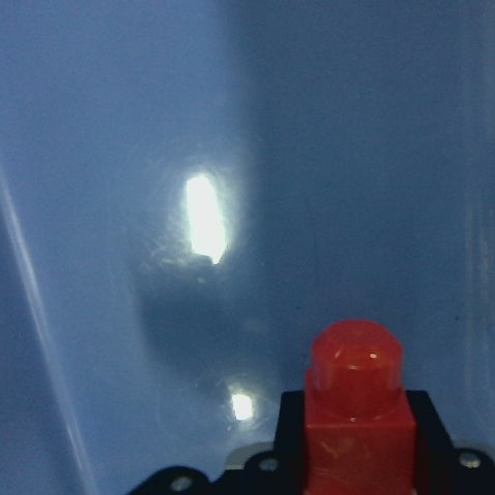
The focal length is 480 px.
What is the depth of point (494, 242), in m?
0.156
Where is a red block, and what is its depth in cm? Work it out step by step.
Location: (359, 418)
Edge pixels: (305, 407), (409, 407)
Apparent size = 409 - 305 = 104 px
Real size ≈ 2.9 cm
Distance from the camera = focal length * real size / apparent size = 480 * 2.9 / 104 = 13.4 cm
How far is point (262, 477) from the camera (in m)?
0.107
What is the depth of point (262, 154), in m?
0.141
